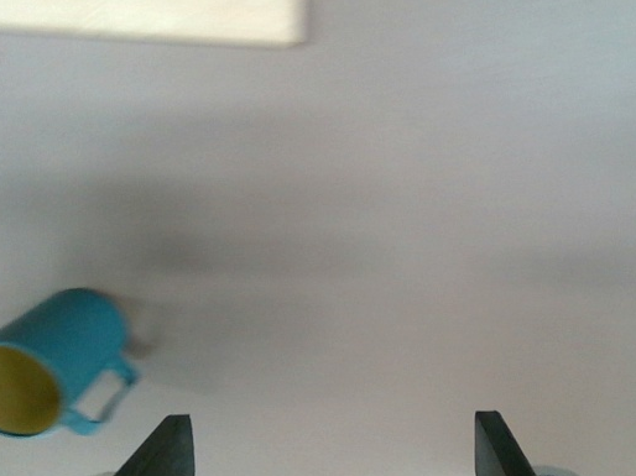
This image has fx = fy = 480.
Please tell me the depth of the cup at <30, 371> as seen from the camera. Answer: Around 37.6 centimetres.
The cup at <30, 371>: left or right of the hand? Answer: Looks like left.
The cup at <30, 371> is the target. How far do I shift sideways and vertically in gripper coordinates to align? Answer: Go 25.4 centimetres left and 6.4 centimetres down.
